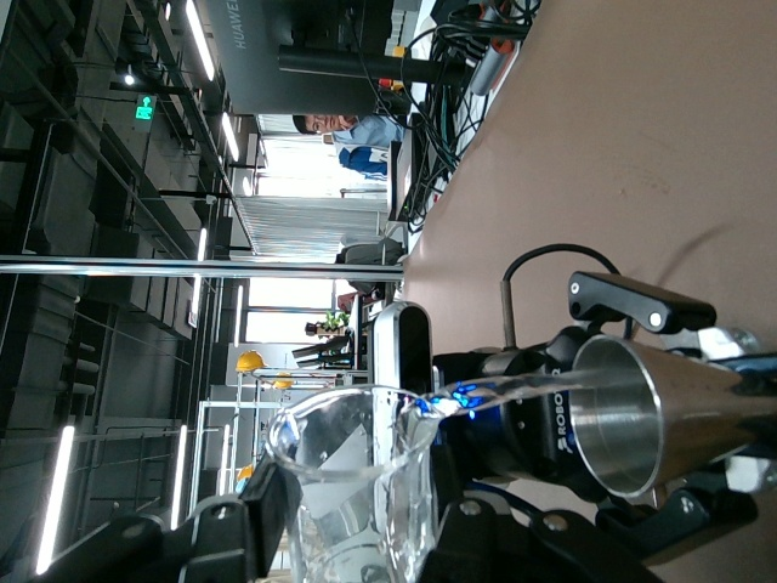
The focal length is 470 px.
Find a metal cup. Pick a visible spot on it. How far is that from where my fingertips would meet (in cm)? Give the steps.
Where the fingertips would meet: pixel (360, 464), depth ~ 16.4 cm
Metal cup: pixel (668, 413), depth ~ 12.7 cm
Ahead = object depth - fingertip depth = 12.7 - 16.4 = -3.7 cm
Right of the fingertips ~ 8.6 cm
Down from the fingertips ~ -2.7 cm
Total distance = sqrt(ahead**2 + right**2 + down**2) = sqrt((-3.7)**2 + 8.6**2 + (-2.7)**2) = 9.7 cm
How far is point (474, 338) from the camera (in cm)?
71.6
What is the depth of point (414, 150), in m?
1.06
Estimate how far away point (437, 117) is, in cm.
91.9
